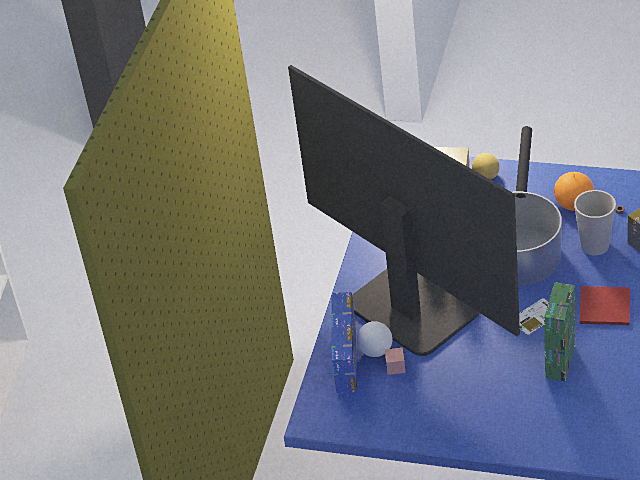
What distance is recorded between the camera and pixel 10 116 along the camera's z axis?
509.2 cm

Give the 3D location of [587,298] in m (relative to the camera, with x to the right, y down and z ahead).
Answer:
(0.509, 0.111, 3.310)

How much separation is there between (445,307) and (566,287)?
0.29 meters

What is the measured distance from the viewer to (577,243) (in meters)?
3.43

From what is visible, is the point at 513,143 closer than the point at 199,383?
No

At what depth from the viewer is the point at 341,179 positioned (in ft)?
10.75

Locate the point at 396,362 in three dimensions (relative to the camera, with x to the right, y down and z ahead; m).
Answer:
(0.141, 0.226, 3.211)

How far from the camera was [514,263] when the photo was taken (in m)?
2.99

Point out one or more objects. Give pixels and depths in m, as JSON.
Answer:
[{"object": "monitor", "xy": [410, 219], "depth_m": 3.154}, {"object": "block", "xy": [395, 361], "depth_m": 3.209}]

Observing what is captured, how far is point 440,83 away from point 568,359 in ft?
6.37

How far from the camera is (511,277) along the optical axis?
9.894 ft

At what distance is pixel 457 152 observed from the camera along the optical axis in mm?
3543

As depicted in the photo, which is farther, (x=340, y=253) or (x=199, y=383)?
(x=340, y=253)

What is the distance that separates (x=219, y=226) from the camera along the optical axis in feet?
11.76

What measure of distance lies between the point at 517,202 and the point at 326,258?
3.783 feet

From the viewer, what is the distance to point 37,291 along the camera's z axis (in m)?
4.54

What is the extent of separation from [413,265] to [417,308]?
11.5 cm

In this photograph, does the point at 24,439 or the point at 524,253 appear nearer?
the point at 524,253
